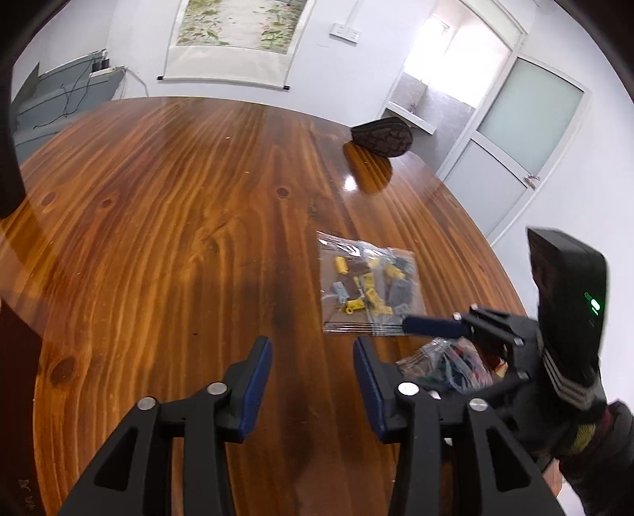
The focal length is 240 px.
When you look at this photo, can you tell me which of the two, the spot at pixel (x=165, y=236) or the spot at pixel (x=305, y=198), is positioned farther away from the camera that took it? Use a full sentence. -> Of the spot at pixel (x=165, y=236) and the spot at pixel (x=305, y=198), the camera is farther from the spot at pixel (x=305, y=198).
When you look at this photo, can you tell me which of the two, the spot at pixel (x=216, y=89) or the spot at pixel (x=317, y=112), is positioned farther away from the camera that took it? Use a full sentence. -> Of the spot at pixel (x=216, y=89) and the spot at pixel (x=317, y=112), the camera is farther from the spot at pixel (x=317, y=112).
When you look at this photo, can you tell me which of the two, the spot at pixel (x=233, y=434) or the spot at pixel (x=508, y=244), is positioned farther away from the camera that took it? Use a full sentence. -> Of the spot at pixel (x=233, y=434) and the spot at pixel (x=508, y=244), the camera is farther from the spot at pixel (x=508, y=244).
I'd like to know the distance between the spot at pixel (x=216, y=89) and the spot at pixel (x=317, y=112). Use inches. A rough figure will do. Use a full sentence. -> A straight line from the spot at pixel (x=216, y=89) to the spot at pixel (x=317, y=112) would be 25 inches long.
Depth reading at the spot at pixel (x=273, y=93)? Use inches. A rough figure will do. Use a full sentence. -> Measured from the camera, the spot at pixel (x=273, y=93) is 44 inches away.
Estimate the true distance between the spot at pixel (x=233, y=434) and the spot at pixel (x=273, y=93). Use inches. A rough figure will do. Reply in plain English. -> Straight-line distance, the spot at pixel (x=233, y=434) to the spot at pixel (x=273, y=93): 61 inches.
How far do you reckon the spot at pixel (x=305, y=198) is from the spot at pixel (x=165, y=236)? Use inches. A rough figure will do. Use a full sentence. -> The distance separating the spot at pixel (x=305, y=198) and the spot at pixel (x=165, y=236) is roughly 6 inches.
